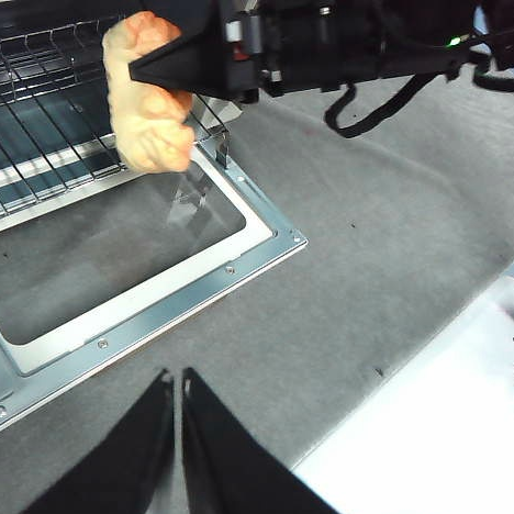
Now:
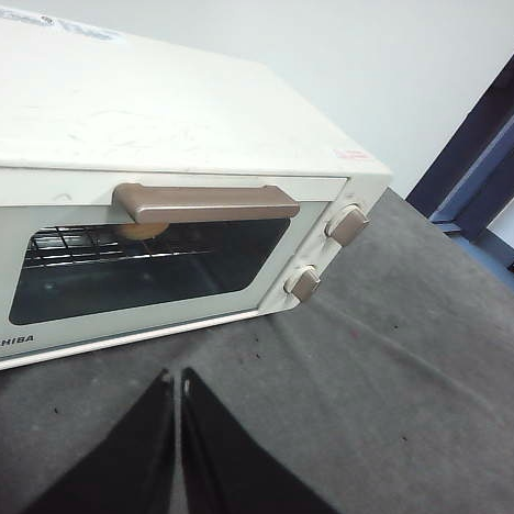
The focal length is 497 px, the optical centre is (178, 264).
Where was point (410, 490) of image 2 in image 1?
[354, 272]
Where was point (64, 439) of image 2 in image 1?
[14, 282]
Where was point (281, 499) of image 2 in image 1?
on the gripper
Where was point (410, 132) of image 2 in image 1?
out of view
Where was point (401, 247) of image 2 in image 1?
hidden
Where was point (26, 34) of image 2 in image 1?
out of view
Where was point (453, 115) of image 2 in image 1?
out of view
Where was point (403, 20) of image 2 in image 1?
out of view
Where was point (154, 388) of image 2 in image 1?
on the gripper
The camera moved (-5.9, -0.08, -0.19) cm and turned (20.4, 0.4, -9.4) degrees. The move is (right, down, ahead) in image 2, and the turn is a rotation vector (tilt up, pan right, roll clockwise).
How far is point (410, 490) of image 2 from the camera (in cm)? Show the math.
Same point in image 1: (354, 272)
Lens distortion: small
Without the rotation = (354, 272) rotated by (-20.4, -0.4, 9.4) degrees = (345, 489)
Disparity in x = 345 - 410 = -65 px
Pixels from centre = 345 - 178 = 167 px
Depth = (focal length * move right - pixels from centre * move ahead) / disparity = (497 * (-5.9) - 167 * (-0.19)) / (-65) = (-2932.3 - (-31.73)) / (-65) = -2900.57 / (-65) = 44.6 cm
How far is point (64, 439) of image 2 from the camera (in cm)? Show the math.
Same point in image 1: (14, 282)
Lens distortion: small
Without the rotation = (14, 282) rotated by (-20.4, -0.4, 9.4) degrees = (-18, 438)
Disparity in x = -18 - 64 = -82 px
Pixels from centre = -18 - 178 = -196 px
Depth = (focal length * move right - pixels from centre * move ahead) / disparity = (497 * (-5.9) - (-196) * (-0.19)) / (-82) = (-2932.3 - 37.24) / (-82) = -2969.54 / (-82) = 36.2 cm
